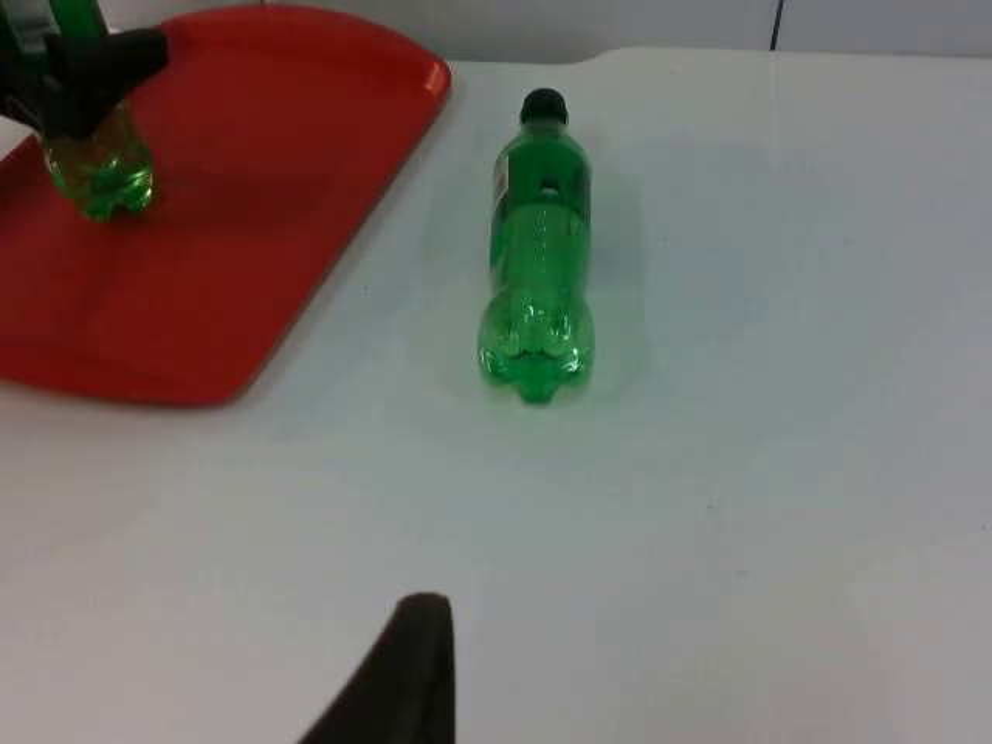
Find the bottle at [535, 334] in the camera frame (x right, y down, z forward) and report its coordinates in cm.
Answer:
(2.1, -3.3, 47.5)
